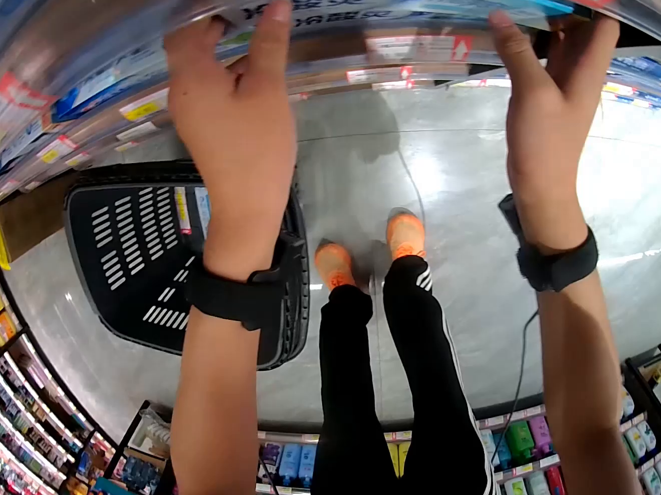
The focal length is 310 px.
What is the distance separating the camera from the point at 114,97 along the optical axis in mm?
227

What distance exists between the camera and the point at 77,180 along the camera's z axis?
44.6cm

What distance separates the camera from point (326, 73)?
398mm

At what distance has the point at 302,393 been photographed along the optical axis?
1.28 meters

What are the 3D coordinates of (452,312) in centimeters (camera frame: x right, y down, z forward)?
(40.6, 21.8, 96.2)

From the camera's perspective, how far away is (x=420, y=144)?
30.12 inches

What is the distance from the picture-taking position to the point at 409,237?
2.673 ft

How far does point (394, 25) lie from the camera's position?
0.20 m

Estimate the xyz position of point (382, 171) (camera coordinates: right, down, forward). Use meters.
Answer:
(0.139, -0.205, 0.806)

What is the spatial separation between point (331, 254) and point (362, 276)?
17.8cm

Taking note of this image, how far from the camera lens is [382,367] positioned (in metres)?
1.15

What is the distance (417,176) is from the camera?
803mm

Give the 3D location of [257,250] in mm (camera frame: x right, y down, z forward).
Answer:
(-38, 2, 158)
